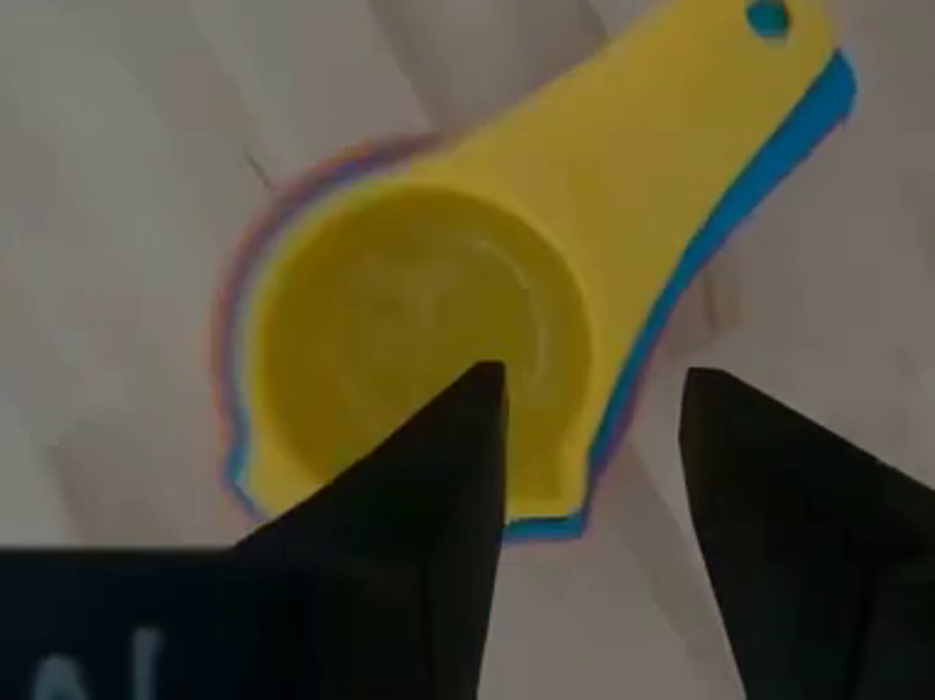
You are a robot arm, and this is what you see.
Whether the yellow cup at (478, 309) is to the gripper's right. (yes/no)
No
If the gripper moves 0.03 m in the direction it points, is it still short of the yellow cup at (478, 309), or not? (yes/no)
Yes
